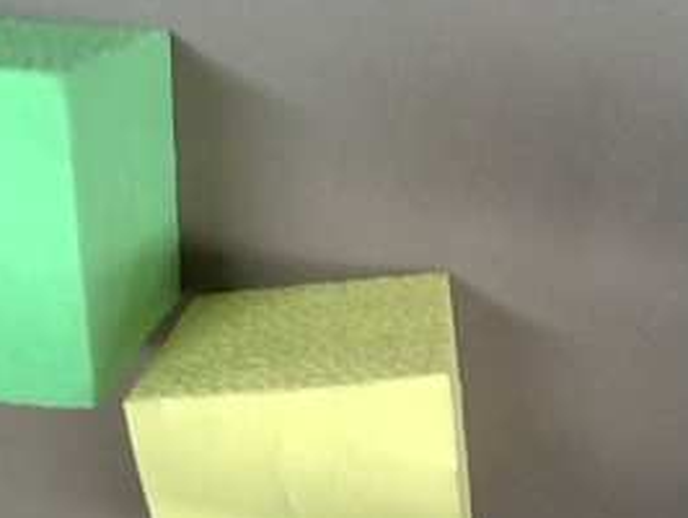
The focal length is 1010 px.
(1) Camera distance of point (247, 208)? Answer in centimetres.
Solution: 23.4 centimetres.
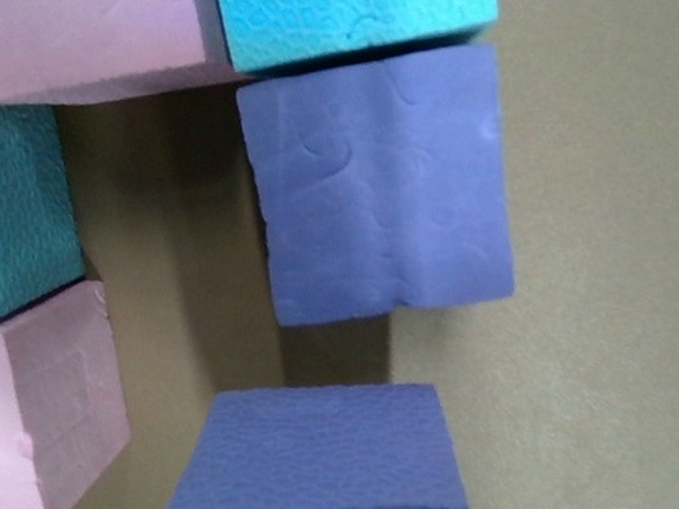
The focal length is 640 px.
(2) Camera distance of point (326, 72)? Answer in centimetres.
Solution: 14.7 centimetres.
